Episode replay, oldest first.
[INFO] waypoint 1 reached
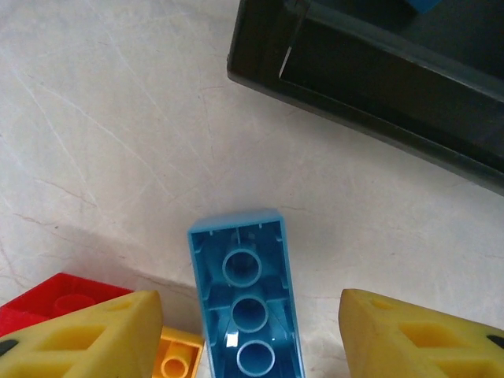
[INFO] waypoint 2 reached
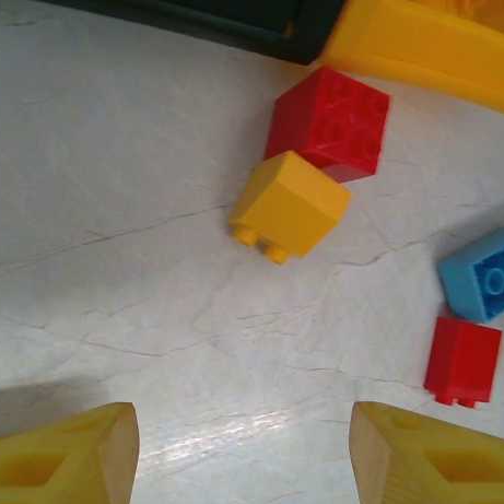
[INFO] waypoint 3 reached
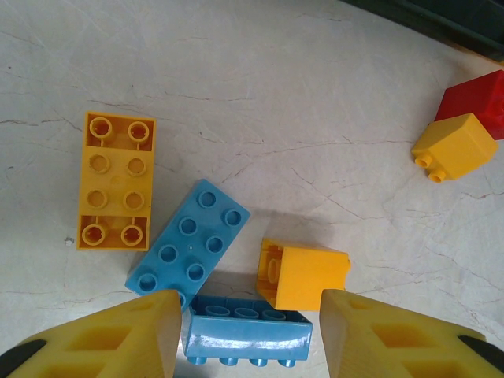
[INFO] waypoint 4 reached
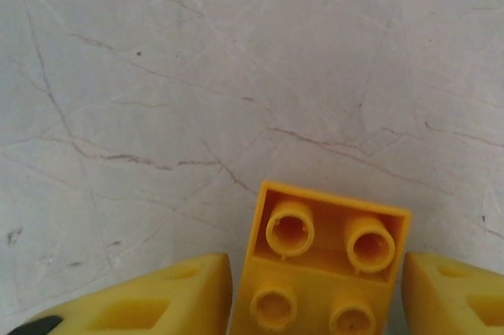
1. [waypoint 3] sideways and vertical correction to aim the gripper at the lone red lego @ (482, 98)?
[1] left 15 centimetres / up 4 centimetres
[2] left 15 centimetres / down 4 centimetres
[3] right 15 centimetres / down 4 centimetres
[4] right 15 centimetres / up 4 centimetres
[4] right 15 centimetres / up 4 centimetres
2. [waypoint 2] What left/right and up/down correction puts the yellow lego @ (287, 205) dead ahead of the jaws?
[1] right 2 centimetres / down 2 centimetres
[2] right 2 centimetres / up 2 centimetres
[2] right 2 centimetres / up 2 centimetres
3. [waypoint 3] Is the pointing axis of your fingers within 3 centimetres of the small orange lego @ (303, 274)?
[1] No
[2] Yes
[1] No
